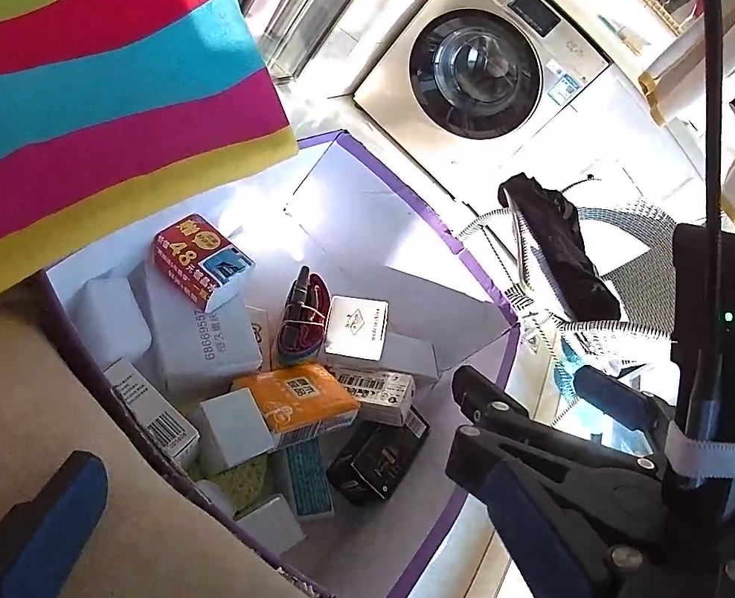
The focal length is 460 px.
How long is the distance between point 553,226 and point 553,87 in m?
0.73

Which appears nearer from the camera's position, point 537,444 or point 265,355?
point 537,444

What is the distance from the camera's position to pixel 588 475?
4.84 inches

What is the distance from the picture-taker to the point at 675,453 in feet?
0.33

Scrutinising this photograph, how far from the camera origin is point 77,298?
0.23 m

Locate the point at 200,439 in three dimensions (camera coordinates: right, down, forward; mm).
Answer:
(-93, 79, 238)

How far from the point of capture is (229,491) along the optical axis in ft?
0.85

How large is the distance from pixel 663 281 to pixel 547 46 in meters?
0.82

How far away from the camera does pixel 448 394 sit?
40.3 cm

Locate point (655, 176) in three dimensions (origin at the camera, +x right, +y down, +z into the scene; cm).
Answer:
(105.4, -44.6, 138.6)

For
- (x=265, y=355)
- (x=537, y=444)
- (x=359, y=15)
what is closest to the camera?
(x=537, y=444)

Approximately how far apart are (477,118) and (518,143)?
0.558 ft

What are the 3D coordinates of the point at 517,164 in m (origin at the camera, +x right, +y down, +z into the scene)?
(0.550, -0.484, 1.551)

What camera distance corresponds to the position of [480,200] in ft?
5.54

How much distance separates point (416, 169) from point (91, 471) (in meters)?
1.72

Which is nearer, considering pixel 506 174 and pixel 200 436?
pixel 200 436

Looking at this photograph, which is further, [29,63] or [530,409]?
[530,409]

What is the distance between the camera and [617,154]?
4.595 feet

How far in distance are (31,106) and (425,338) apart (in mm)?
386

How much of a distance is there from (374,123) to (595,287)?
1170mm

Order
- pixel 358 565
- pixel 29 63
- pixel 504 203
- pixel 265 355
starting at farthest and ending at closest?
pixel 504 203 > pixel 265 355 > pixel 358 565 > pixel 29 63

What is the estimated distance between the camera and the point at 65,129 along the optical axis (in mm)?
171

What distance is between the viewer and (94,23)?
0.21m
